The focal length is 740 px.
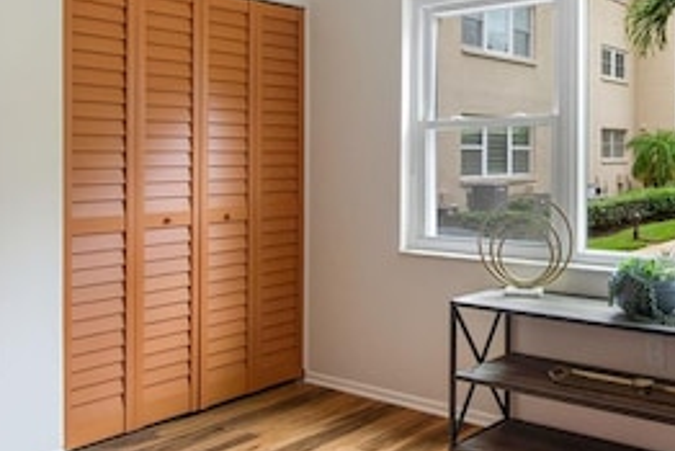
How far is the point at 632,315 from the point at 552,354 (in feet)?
2.04

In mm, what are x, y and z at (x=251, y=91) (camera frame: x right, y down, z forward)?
(-406, -698, 3999)

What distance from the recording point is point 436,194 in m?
3.81

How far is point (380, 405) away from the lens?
12.7 ft

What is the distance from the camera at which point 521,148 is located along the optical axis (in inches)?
135

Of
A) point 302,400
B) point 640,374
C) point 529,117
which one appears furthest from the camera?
point 302,400

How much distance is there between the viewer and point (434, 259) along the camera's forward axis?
3.63 meters

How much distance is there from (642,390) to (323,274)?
2031mm

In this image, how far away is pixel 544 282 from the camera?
3136mm

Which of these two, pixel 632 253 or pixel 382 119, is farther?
pixel 382 119

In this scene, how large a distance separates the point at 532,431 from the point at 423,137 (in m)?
1.53

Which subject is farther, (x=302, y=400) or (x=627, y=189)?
(x=302, y=400)

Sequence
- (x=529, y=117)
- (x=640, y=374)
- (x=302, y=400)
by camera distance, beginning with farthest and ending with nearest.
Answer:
(x=302, y=400), (x=529, y=117), (x=640, y=374)

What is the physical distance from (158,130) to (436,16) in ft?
4.67

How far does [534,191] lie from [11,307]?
7.14ft

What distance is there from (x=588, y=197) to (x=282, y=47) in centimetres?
188

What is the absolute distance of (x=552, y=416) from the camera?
3.15 meters

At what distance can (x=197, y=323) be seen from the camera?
12.8 ft

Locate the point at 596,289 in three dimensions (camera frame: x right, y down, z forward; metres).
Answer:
(1.10, 0.28, 3.02)

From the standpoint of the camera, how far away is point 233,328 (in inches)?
160

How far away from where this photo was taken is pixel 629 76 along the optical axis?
2.99m

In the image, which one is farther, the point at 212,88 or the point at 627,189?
the point at 212,88

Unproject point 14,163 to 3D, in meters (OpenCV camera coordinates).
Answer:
(-1.21, -0.26, 3.32)
